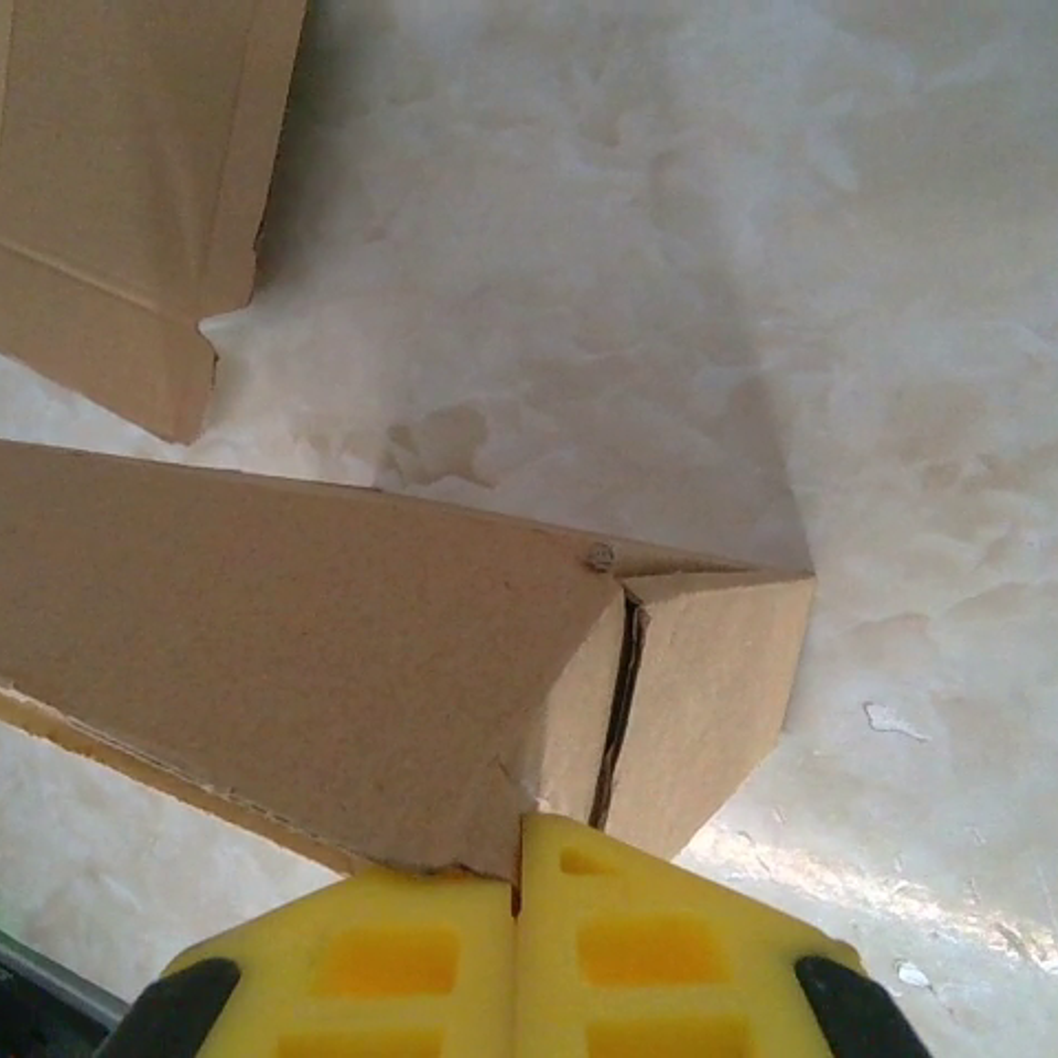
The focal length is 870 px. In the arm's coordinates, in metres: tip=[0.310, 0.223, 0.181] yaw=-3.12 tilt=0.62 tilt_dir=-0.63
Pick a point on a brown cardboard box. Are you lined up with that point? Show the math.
Brown cardboard box: pixel (364, 673)
Going straight down, the gripper lands at: (625, 771)
Error right in the picture: about -0.012 m
Error up in the picture: about 0.021 m
Picture right, in the arm's axes = (cos(yaw), sin(yaw)) = (cos(-3.12), sin(-3.12)) = (-1.000, -0.022)
Picture up, in the arm's axes = (-sin(yaw), cos(yaw)) = (0.022, -1.000)
Move = error right * picture right + error up * picture up = -0.012 * (-1.000, -0.022) + 0.021 * (0.022, -1.000) = (0.012, -0.021) m
New position = tip + move = (0.310, 0.223) + (0.012, -0.021) = (0.322, 0.202) m
Distance to move = sqrt(0.012^2 + (-0.021)^2) = 0.024 m
Lined up (within 0.02 m)? 0.024 >= 0.02, so no
